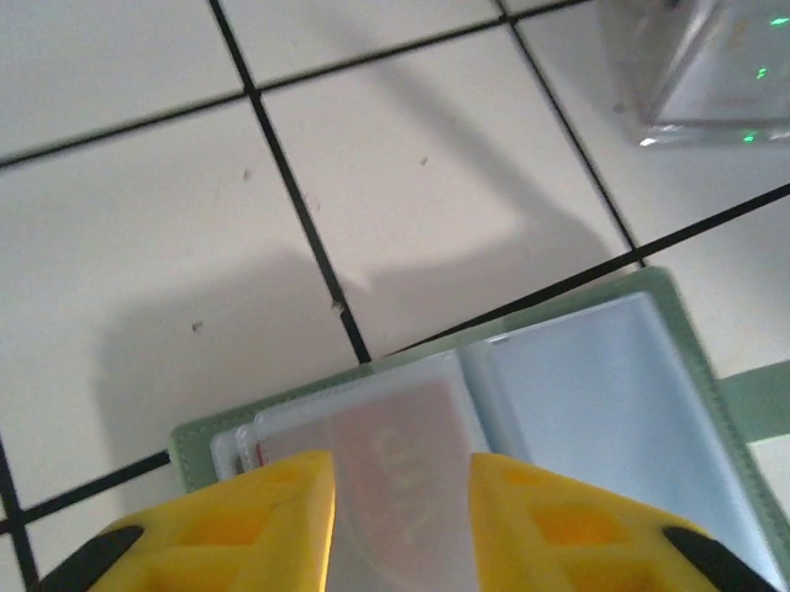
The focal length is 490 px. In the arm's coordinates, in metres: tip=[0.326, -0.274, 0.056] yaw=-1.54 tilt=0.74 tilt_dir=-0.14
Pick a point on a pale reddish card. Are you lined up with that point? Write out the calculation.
Pale reddish card: pixel (395, 456)
Going straight down, the gripper lands at: (373, 462)
Gap right in the picture ~ 0.006 m
Gap up in the picture ~ 0.002 m
Picture right, in the arm's axes = (cos(yaw), sin(yaw)) = (cos(-1.54), sin(-1.54)) = (0.031, -1.000)
Picture up, in the arm's axes = (-sin(yaw), cos(yaw)) = (1.000, 0.031)
Move = gap right * picture right + gap up * picture up = 0.006 * (0.031, -1.000) + 0.002 * (1.000, 0.031) = (0.002, -0.006) m
Goal = tip + move = (0.326, -0.274) + (0.002, -0.006) = (0.328, -0.280) m
Length of the move = sqrt(0.002**2 + (-0.006)**2) = 0.006 m
Lined up (within 0.02 m)? 0.006 < 0.02, so yes
